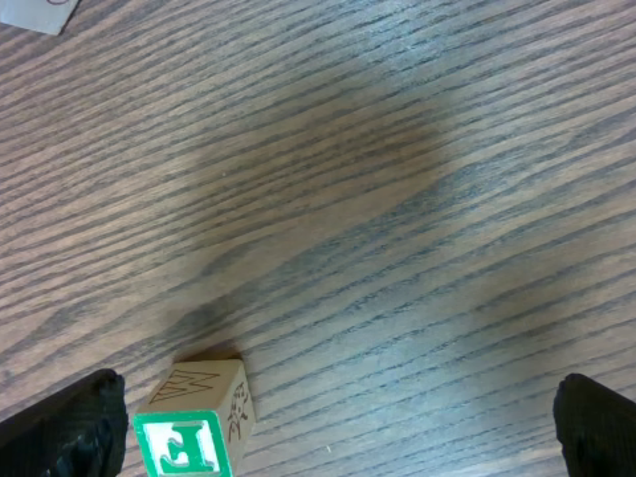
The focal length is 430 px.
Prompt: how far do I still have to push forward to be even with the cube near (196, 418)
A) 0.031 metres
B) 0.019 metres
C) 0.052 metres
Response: A) 0.031 metres

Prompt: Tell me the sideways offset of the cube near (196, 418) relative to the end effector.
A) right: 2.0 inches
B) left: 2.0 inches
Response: B) left: 2.0 inches

